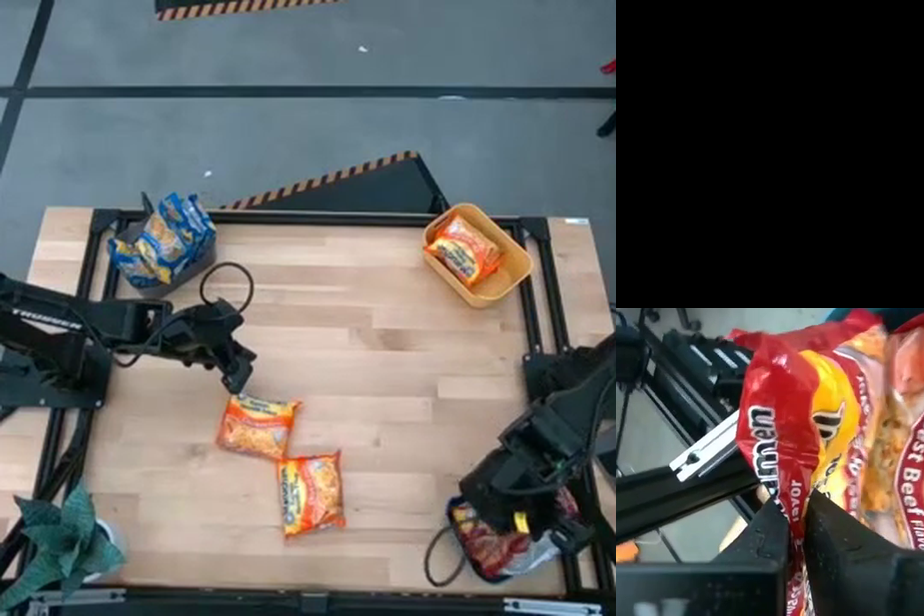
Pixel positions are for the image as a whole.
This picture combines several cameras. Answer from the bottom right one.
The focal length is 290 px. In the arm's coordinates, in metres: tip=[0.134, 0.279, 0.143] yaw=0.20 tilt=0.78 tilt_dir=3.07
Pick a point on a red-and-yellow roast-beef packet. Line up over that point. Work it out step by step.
Red-and-yellow roast-beef packet: at (868, 421)
Going straight down, the gripper lands at: (869, 474)
Error right in the image ≈ 0.009 m
Error up in the image ≈ 0.031 m
Image right, in the arm's axes = (cos(yaw), sin(yaw)) = (cos(0.20), sin(0.20)) = (0.980, 0.199)
Image up, in the arm's axes = (-sin(yaw), cos(yaw)) = (-0.199, 0.980)
Move = error right × image right + error up × image up = 0.009 × (0.980, 0.199) + 0.031 × (-0.199, 0.980) = (0.003, 0.032) m
Target = tip + move = (0.134, 0.279) + (0.003, 0.032) = (0.137, 0.311) m
Distance to move = √(0.003² + 0.032²) = 0.032 m
Already lined up (within 0.02 m)? 0.032 ≥ 0.02, so no
